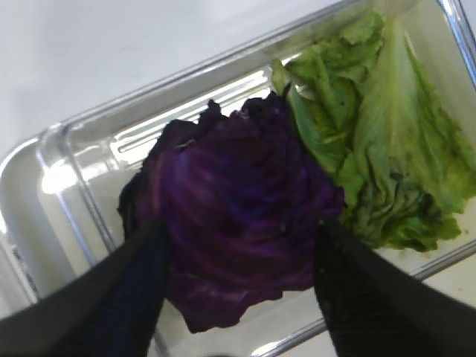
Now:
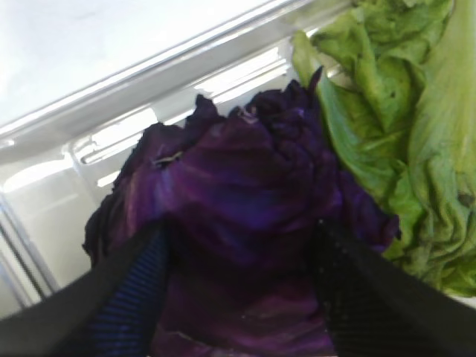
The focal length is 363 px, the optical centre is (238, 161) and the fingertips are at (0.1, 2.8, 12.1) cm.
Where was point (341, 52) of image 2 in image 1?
[306, 74]
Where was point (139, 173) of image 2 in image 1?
[163, 155]
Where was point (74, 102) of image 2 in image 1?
[120, 102]
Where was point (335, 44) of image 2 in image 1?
[302, 68]
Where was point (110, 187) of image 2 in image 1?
[139, 166]
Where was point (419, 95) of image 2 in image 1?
[360, 103]
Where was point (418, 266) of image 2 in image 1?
[363, 223]
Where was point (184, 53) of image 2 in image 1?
[197, 70]
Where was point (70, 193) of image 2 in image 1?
[108, 171]
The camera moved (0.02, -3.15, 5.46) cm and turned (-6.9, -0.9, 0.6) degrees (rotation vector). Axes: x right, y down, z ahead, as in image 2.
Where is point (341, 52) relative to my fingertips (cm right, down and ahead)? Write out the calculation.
In image 1: (306, 74)
Lens distortion: small
Corrected for the turn = (306, 74) rotated by (6.9, 0.9, -0.6) degrees = (313, 25)
Shift in x = 313 − 341 = -28 px
Pixels from centre = 313 − 238 = 75 px
Depth = (focal length × move right − pixels from centre × move ahead) ÷ shift = (363 × 0.02 − 75 × 5.46) ÷ (-28) = (7.26 − 409.5) ÷ (-28) = -402.24 ÷ (-28) = 14.4 cm
Right of the camera = (x − centre x) × depth ÷ focal length = (341 − 238) × 14.4 ÷ 363 = 4.1 cm
Down from the camera = (y − centre y) × depth ÷ focal length = (52 − 161) × 14.4 ÷ 363 = -4.3 cm
Offset = (right, down, depth) − fingertips = (4.1, -4.3, 14.4) − (0.1, 2.8, 12.1) = (4.0, -7.1, 2.3) cm
Between the fingers? no
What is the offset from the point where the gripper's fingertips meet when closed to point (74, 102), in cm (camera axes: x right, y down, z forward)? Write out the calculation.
In image 1: (120, 102)
Lens distortion: small
Corrected for the turn = (120, 102) rotated by (6.9, 0.9, -0.6) degrees = (122, 58)
Shift in x = 122 − 74 = 48 px
Pixels from centre = 122 − 238 = -116 px
Depth = (focal length × move right − pixels from centre × move ahead) ÷ shift = (363 × 0.02 − (-116) × 5.46) ÷ 48 = (7.26 − (-633.36)) ÷ 48 = 640.62 ÷ 48 = 13.3 cm
Right of the camera = (x − centre x) × depth ÷ focal length = (74 − 238) × 13.3 ÷ 363 = -6.0 cm
Down from the camera = (y − centre y) × depth ÷ focal length = (102 − 161) × 13.3 ÷ 363 = -2.2 cm
Offset = (right, down, depth) − fingertips = (-6.0, -2.2, 13.3) − (0.1, 2.8, 12.1) = (-6.1, -5.0, 1.2) cm
Between the fingers? no
